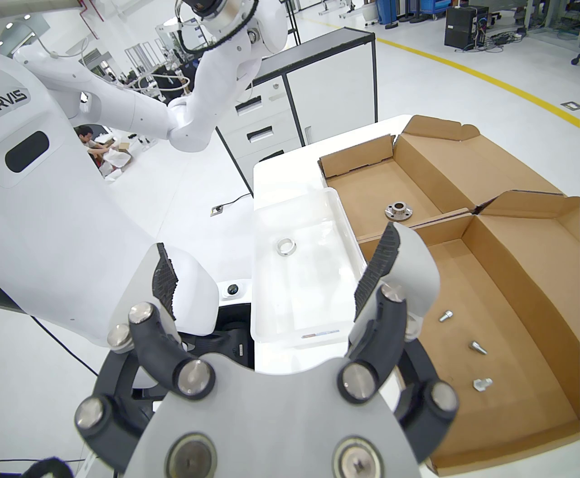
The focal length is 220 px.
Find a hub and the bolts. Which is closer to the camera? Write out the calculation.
Hub: at (398, 211), depth ≈ 47.5 cm
Bolts: at (476, 346), depth ≈ 28.9 cm
Comparison: 28.9 < 47.5
Closer: bolts
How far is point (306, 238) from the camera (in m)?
0.533
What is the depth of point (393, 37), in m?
3.646
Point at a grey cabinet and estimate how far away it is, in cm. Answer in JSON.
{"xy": [316, 87], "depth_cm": 89.6}
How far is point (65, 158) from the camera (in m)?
0.289
